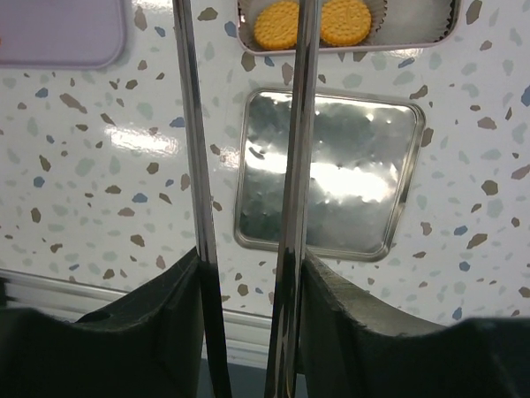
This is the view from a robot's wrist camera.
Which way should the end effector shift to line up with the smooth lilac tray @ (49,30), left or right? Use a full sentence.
Measured against the claw, the smooth lilac tray lies left.
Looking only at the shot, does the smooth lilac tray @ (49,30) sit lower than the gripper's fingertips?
No.
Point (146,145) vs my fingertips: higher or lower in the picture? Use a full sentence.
Point (146,145) is higher in the picture.
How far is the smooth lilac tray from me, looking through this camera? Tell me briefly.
The depth of the smooth lilac tray is 34.0 cm.
